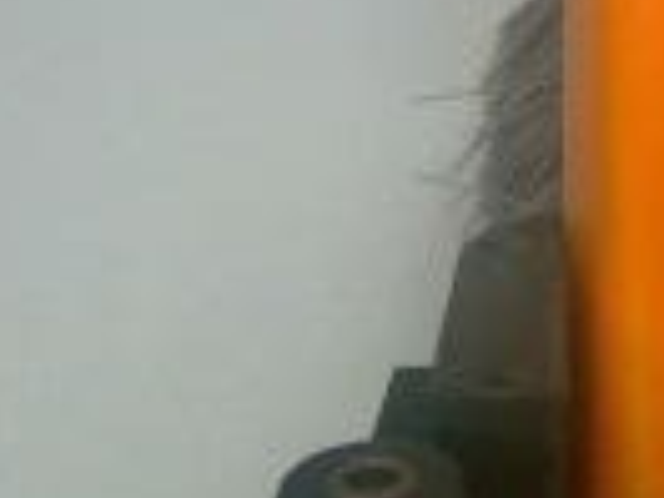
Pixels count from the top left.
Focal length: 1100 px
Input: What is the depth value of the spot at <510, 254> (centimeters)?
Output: It's roughly 9.8 centimeters from the lens.
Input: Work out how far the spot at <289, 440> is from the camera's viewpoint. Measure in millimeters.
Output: It's 162 millimeters away.
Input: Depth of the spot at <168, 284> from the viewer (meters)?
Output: Roughly 0.183 meters from the viewpoint.
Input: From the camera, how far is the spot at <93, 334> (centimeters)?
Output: The spot at <93, 334> sits about 18.3 centimeters away.
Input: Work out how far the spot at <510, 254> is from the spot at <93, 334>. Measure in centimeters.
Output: Close to 10.1 centimeters.
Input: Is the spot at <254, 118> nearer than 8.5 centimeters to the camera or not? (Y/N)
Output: N
